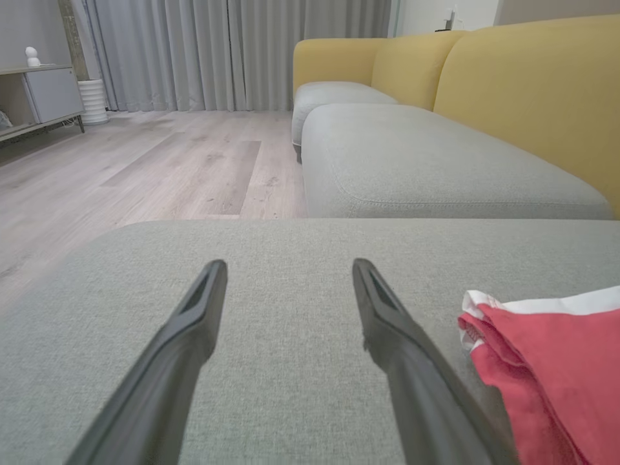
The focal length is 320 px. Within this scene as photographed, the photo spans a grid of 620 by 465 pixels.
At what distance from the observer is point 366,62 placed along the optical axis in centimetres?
260.3

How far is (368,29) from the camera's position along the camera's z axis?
3257mm

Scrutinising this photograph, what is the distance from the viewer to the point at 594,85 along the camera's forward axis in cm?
72.6

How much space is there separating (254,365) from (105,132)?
9.539 ft

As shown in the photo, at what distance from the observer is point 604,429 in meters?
0.135

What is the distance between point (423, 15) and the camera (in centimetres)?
239.4

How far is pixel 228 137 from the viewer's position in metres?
2.391

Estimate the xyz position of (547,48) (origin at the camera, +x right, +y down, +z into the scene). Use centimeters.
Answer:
(64.1, -49.7, 88.1)

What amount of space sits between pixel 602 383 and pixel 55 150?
271.5 cm

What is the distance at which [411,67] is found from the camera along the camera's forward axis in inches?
70.45

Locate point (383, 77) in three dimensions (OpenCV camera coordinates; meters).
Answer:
(0.515, -1.090, 2.281)

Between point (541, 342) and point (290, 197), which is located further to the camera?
point (290, 197)

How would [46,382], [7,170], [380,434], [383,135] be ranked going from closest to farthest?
[380,434] < [46,382] < [383,135] < [7,170]

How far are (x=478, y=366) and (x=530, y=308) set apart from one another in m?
0.062

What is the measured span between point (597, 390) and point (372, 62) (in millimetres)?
2853

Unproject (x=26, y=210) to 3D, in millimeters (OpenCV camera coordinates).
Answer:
(-1192, -97, 1226)

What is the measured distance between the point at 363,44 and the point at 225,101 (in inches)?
62.18

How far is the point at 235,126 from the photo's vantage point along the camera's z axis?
2736 millimetres

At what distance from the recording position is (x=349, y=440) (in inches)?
6.65

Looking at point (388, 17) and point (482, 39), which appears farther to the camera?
point (388, 17)

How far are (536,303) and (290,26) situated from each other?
364.9 centimetres

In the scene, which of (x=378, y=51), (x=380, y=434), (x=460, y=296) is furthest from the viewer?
(x=378, y=51)

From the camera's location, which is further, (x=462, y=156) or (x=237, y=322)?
(x=462, y=156)
